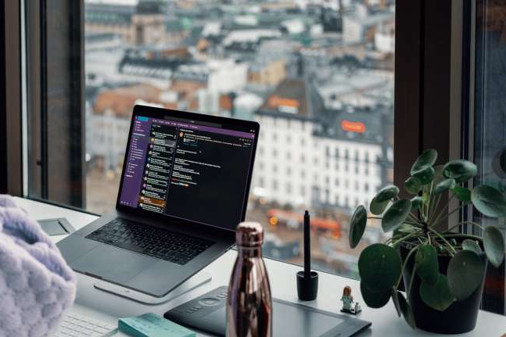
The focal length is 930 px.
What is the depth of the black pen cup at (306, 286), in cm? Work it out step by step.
Endpoints: (307, 271), (307, 301)
Physical size ≈ 6.1 cm
Size in pixels = 301 - 271 = 30 px
Depth = focal length × physical size / size in pixels = 930 × 6.1 / 30 = 189.1 cm
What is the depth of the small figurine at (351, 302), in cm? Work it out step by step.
Endpoints: (350, 286), (350, 314)
Physical size ≈ 5.6 cm
Size in pixels = 314 - 286 = 28 px
Depth = focal length × physical size / size in pixels = 930 × 5.6 / 28 = 186.0 cm
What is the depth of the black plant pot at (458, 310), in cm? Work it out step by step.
Endpoints: (449, 235), (449, 334)
Physical size ≈ 18.6 cm
Size in pixels = 334 - 235 = 99 px
Depth = focal length × physical size / size in pixels = 930 × 18.6 / 99 = 174.7 cm
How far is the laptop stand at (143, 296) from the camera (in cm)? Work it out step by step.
Endpoints: (92, 287), (212, 278)
Physical size ≈ 25.7 cm
Size in pixels = √((212 - 92)² + (287 - 278)²) = 120 px
Depth = focal length × physical size / size in pixels = 930 × 25.7 / 120 = 199.2 cm
